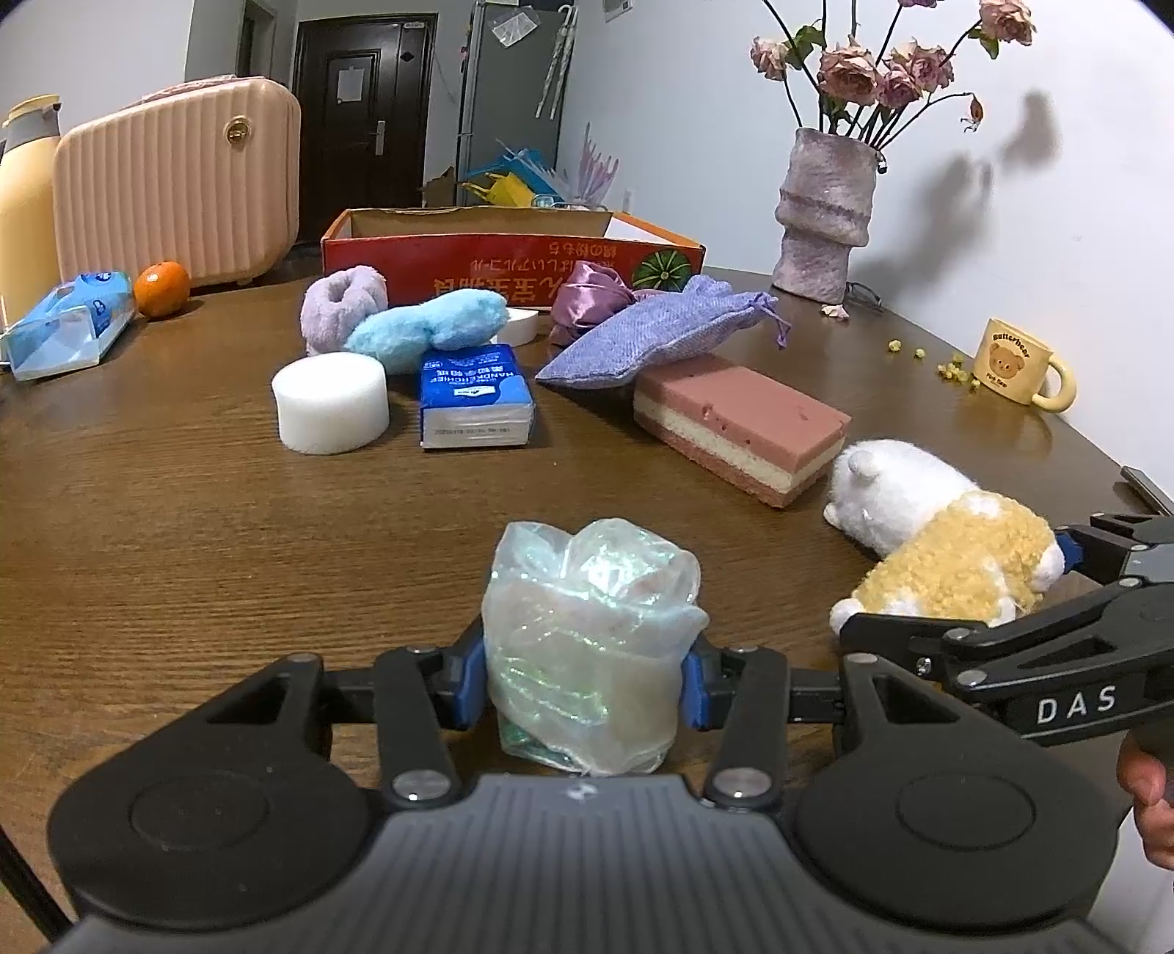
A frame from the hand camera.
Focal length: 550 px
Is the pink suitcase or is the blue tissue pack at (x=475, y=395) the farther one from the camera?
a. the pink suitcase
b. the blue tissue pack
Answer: a.
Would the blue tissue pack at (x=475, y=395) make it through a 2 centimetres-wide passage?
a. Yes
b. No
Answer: b.
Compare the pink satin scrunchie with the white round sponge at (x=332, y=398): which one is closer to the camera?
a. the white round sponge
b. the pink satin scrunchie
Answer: a.
